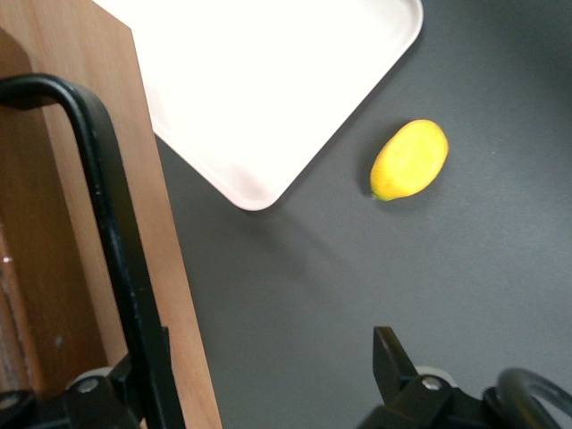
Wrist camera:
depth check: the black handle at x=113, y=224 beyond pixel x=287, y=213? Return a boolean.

false

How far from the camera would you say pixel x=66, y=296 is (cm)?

around 12.4 centimetres

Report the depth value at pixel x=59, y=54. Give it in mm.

around 148 millimetres

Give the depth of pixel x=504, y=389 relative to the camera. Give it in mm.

around 91 millimetres

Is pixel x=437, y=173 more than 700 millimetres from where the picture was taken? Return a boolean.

false

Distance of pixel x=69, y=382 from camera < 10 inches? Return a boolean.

true

